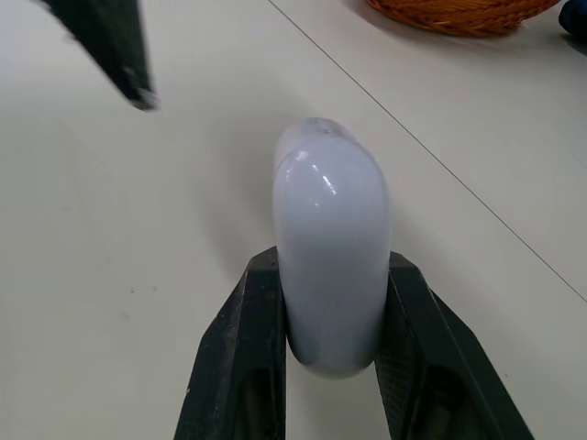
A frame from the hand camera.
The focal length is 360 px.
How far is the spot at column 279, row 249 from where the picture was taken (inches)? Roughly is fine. 3in
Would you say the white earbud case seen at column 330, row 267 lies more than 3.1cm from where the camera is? yes
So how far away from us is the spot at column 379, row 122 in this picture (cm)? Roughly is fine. 29cm
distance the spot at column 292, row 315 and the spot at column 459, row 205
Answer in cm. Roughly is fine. 21cm
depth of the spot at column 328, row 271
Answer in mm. 63mm
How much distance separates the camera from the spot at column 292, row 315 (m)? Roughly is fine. 0.07m
